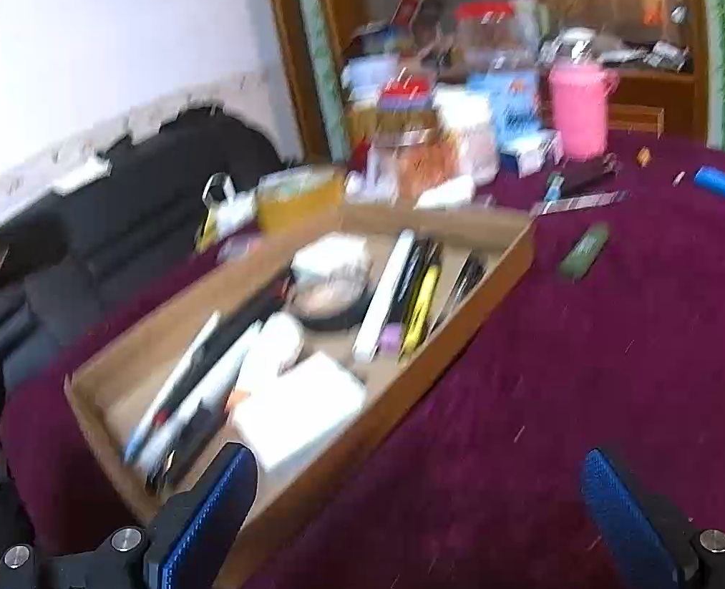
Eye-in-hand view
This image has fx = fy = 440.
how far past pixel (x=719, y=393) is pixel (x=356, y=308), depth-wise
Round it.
Roughly 12 cm.
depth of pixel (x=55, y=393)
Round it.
Roughly 32 cm.
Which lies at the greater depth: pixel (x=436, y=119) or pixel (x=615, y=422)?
Pixel (x=436, y=119).
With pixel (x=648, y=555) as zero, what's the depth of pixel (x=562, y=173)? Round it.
Roughly 42 cm.
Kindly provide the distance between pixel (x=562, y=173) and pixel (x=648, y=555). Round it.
Roughly 50 cm.
